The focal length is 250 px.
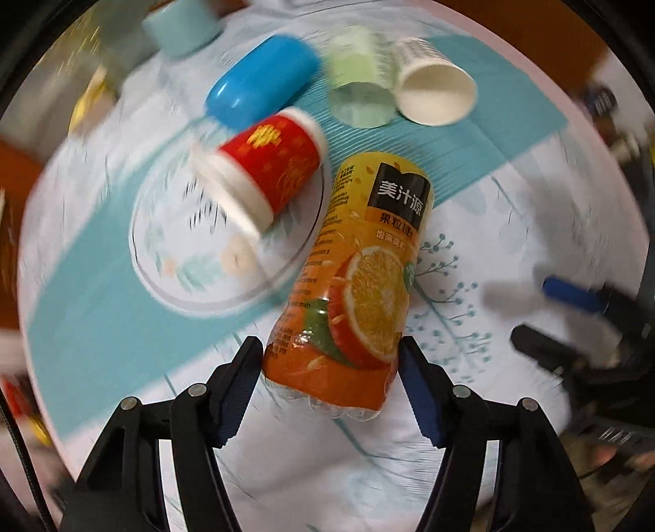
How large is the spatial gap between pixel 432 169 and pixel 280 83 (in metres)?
0.147

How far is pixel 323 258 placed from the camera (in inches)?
4.25

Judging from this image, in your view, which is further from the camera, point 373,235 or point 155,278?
point 155,278

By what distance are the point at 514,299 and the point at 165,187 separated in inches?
12.87

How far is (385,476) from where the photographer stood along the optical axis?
145 mm

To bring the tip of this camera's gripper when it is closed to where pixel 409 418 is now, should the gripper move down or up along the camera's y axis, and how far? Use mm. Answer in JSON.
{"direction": "down", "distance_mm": 66}

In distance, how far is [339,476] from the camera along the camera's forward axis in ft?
0.487

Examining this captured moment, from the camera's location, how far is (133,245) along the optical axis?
19.0cm

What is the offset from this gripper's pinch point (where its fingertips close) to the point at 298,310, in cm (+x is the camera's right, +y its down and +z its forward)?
(-1.1, -2.1, -2.9)

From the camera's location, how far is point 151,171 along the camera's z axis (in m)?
0.203

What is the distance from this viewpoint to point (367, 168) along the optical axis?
0.383ft

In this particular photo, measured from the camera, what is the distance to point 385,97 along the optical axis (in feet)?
0.491

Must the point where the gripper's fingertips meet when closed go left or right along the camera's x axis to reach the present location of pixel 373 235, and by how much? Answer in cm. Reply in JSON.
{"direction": "right", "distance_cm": 2.1}

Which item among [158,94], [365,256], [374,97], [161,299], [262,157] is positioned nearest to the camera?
[365,256]

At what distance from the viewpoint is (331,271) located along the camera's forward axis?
10.3cm

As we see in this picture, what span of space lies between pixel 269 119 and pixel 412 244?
0.119m

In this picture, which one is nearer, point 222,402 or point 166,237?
point 222,402

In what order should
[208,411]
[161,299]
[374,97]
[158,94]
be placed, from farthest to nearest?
[158,94] → [161,299] → [374,97] → [208,411]

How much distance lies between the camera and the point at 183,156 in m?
0.202

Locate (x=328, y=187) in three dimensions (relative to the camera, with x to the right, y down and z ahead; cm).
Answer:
(0.2, -6.9, 18.5)

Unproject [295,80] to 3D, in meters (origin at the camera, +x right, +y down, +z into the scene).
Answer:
(-0.026, -0.172, 0.169)

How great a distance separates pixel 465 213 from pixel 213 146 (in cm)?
23.3

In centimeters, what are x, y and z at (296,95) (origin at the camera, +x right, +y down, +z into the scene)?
(-2.9, -18.2, 20.3)

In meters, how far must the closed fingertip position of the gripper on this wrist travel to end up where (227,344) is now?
0.083

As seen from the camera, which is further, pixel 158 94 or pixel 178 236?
pixel 158 94

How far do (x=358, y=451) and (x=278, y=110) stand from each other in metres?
0.298

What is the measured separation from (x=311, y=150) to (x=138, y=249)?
18.2 centimetres
